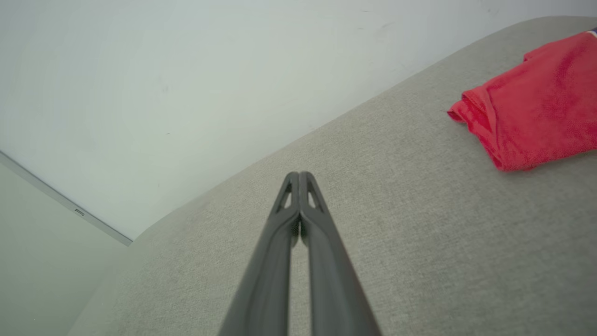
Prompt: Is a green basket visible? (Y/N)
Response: N

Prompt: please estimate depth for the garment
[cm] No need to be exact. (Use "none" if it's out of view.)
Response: 18

